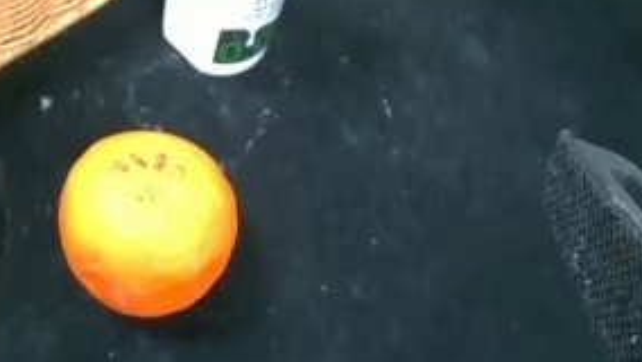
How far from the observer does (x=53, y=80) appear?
354mm

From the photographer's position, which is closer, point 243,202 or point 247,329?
point 247,329

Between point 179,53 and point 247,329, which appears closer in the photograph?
point 247,329

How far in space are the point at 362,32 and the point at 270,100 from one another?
76 mm

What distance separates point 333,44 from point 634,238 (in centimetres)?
32.2

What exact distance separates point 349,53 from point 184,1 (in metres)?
0.105

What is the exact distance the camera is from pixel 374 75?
1.351ft

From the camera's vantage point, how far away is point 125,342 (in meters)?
0.304

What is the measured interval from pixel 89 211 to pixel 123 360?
7.6cm

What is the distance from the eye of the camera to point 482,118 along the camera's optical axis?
1.371 feet

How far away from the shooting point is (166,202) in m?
0.266

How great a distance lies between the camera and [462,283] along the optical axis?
1.198 feet

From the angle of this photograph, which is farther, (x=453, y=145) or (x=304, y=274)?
(x=453, y=145)

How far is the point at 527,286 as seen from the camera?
1.230ft

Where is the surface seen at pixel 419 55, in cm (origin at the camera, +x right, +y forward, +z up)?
(5.4, 42.7, 7.1)

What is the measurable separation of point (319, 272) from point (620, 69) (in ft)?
0.787

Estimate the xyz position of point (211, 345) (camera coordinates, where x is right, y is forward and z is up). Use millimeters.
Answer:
(-48, 315, -72)

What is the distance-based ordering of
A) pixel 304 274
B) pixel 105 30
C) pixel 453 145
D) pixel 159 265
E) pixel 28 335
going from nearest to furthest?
pixel 159 265 → pixel 28 335 → pixel 304 274 → pixel 105 30 → pixel 453 145

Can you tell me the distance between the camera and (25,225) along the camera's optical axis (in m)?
0.315

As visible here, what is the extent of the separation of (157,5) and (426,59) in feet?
0.506

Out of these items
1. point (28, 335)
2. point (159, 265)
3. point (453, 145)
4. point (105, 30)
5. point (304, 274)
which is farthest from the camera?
point (453, 145)

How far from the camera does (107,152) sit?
0.890 feet

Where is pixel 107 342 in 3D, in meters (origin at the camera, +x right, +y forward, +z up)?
(-0.092, 0.302, -0.069)
